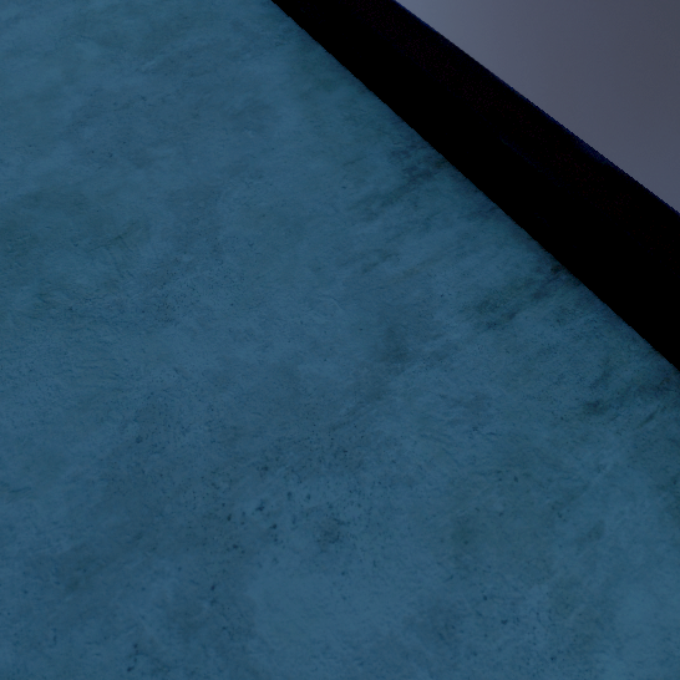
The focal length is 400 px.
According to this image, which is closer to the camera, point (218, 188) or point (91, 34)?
point (218, 188)

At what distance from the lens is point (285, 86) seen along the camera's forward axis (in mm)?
1354

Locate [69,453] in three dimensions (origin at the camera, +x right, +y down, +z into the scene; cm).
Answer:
(-57, 24, 84)

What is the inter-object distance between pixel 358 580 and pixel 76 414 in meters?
0.69

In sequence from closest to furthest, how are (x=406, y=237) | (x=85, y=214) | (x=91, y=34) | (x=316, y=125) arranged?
(x=406, y=237), (x=85, y=214), (x=316, y=125), (x=91, y=34)

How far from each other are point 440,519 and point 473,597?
0.46ft

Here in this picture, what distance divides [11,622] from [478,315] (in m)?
1.11

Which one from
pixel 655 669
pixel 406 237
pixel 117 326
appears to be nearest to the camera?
pixel 655 669

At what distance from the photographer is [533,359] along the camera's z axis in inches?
35.3

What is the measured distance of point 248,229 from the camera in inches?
42.9

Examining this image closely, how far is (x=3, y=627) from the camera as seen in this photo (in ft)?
2.31

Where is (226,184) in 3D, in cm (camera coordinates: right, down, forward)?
(-32, -44, 117)

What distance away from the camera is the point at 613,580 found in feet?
2.29

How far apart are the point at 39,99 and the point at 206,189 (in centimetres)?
73

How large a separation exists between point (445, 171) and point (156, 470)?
3.52 ft

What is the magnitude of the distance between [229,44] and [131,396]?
4.28 ft

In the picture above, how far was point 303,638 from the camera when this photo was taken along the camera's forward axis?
0.68 metres

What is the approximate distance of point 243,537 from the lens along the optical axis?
75cm

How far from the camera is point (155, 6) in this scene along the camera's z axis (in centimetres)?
159

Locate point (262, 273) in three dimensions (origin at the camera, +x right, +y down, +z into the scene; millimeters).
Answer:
(-196, -167, 1027)

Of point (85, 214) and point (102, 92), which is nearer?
point (85, 214)

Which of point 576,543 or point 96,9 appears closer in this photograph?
point 576,543

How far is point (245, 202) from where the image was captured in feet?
3.72
